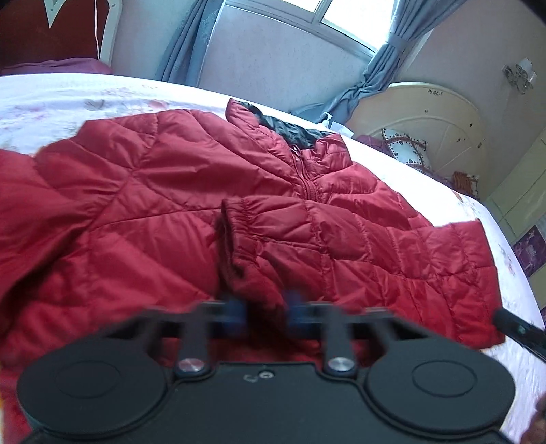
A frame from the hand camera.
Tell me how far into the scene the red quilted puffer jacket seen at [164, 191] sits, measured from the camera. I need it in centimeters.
The camera is 18.3 centimeters from the red quilted puffer jacket seen at [164, 191].
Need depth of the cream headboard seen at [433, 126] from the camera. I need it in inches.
Approximately 49.0 inches.
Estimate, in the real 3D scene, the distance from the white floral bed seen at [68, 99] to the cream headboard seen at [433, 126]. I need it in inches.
I'd say 67.1 inches.
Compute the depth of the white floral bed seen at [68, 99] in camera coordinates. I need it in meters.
I'd estimate 0.227 meters.
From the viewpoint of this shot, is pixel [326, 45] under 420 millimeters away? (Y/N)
N
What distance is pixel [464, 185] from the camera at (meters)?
Close to 1.572 meters.
